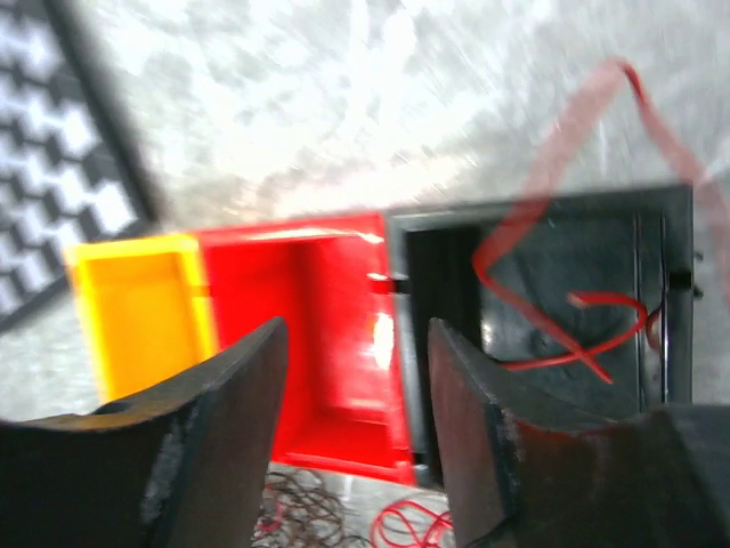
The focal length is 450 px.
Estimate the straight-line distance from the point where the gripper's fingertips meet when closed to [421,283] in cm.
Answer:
7.5

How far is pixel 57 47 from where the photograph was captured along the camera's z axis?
0.36 m

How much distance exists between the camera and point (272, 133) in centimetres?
31.5

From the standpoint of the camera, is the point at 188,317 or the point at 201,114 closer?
the point at 201,114

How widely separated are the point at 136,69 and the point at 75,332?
0.918 feet

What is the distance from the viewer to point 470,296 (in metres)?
0.27

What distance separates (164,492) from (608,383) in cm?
25.3

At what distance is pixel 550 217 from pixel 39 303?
49.3 centimetres

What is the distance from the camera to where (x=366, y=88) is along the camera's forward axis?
280 mm

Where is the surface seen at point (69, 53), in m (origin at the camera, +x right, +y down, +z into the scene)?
(-0.246, -0.177, 0.358)

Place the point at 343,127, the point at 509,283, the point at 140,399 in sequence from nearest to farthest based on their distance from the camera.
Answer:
the point at 140,399 → the point at 509,283 → the point at 343,127

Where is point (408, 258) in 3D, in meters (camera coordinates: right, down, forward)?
(0.016, -0.006, 0.208)

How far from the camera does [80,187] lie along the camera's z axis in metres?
0.38

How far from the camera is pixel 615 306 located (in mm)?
243

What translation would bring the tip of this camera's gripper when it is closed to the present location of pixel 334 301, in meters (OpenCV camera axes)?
(-0.022, 0.003, 0.171)

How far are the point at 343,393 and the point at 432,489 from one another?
4.63 inches

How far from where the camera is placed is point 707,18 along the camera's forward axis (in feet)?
0.67

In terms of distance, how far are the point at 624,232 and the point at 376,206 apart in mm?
144

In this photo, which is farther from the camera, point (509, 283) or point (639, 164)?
point (509, 283)

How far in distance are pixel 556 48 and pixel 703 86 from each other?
0.07 metres

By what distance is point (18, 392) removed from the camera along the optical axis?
54.3 cm

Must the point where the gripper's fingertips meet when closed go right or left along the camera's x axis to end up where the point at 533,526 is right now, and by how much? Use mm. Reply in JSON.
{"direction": "right", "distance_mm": 25}

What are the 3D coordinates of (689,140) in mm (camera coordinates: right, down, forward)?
(155, -64, 217)

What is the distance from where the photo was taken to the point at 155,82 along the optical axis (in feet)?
1.15

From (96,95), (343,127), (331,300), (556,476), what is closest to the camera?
(556,476)

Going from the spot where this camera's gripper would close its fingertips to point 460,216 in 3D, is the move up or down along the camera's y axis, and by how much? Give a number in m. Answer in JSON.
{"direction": "up", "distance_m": 0.042}
